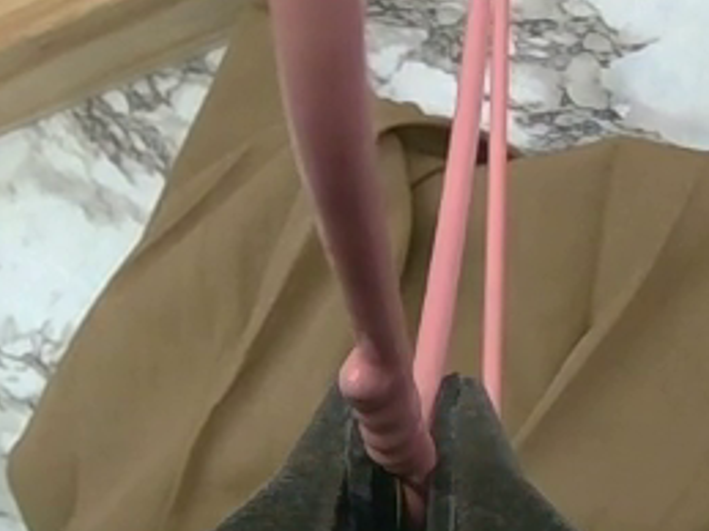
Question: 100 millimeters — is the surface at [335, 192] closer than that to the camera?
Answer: yes

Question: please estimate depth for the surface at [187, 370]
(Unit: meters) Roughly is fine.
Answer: 0.40 meters

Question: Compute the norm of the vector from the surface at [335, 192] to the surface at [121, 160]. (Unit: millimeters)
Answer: 440 millimeters

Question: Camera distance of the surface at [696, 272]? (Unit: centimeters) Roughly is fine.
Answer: 36 centimeters

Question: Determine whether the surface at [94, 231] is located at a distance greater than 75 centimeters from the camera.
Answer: no

